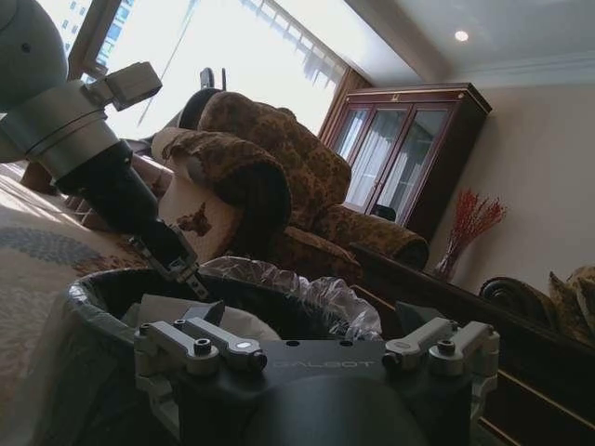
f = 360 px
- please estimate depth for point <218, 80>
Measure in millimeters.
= 2850
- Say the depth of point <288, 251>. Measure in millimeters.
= 1343
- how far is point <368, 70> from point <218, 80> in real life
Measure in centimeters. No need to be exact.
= 191
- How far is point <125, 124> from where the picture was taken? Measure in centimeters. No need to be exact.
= 321
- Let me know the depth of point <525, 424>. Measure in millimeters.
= 601
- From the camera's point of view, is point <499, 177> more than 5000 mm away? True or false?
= False.
